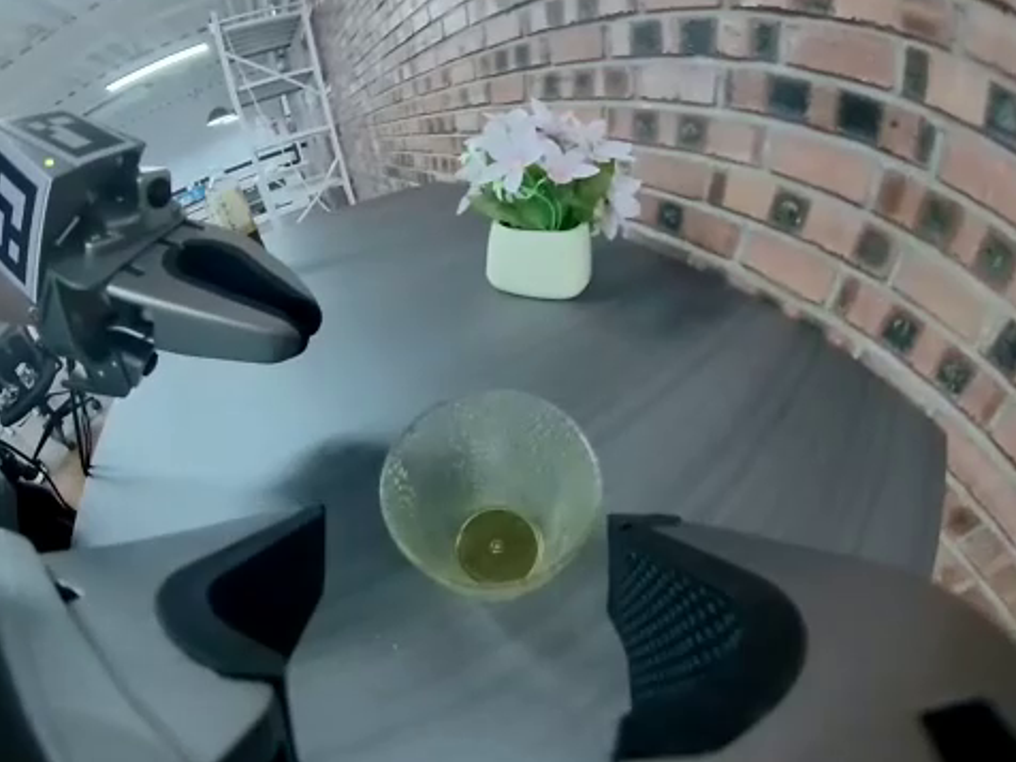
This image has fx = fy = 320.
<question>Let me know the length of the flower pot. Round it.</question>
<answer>12 cm</answer>
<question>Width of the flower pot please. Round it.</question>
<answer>7 cm</answer>
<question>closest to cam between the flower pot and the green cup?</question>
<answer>The green cup</answer>
